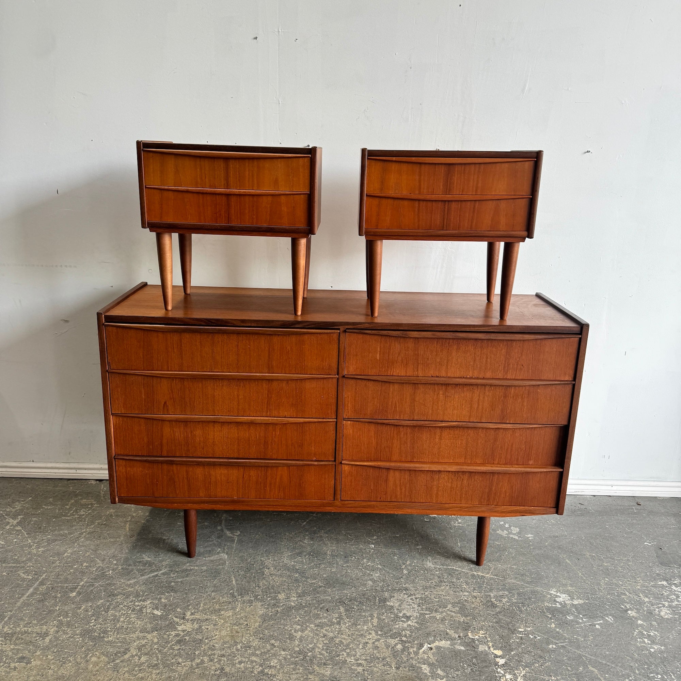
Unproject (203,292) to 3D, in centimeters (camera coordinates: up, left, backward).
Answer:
(18, 50, -205)

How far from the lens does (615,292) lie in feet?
7.25

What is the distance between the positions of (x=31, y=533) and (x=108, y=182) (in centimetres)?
132

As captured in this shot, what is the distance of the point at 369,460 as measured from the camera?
182 centimetres

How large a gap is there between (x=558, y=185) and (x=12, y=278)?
2.15 meters

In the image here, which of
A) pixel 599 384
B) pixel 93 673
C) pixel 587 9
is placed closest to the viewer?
pixel 93 673

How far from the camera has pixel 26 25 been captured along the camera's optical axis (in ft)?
6.48

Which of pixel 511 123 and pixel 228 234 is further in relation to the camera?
pixel 511 123

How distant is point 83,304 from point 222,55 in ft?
3.58

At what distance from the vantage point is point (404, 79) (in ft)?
6.61

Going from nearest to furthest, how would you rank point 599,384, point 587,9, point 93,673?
point 93,673 < point 587,9 < point 599,384

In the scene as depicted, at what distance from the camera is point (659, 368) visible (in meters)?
2.30

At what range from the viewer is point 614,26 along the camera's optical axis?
1964 mm

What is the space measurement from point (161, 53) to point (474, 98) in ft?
3.73

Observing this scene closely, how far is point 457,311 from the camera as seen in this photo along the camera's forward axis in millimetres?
1870

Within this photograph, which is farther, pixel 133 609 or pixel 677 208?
pixel 677 208

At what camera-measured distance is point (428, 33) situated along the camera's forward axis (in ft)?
6.49

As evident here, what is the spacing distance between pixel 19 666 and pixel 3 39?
6.64 ft

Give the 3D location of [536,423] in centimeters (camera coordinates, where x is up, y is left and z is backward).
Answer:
(-26, -62, -177)

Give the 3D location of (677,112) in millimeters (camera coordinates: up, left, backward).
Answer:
(828, -1225, -2035)

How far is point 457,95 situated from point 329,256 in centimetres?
75

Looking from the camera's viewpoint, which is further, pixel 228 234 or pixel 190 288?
pixel 190 288

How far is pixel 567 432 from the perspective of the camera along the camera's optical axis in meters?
1.77
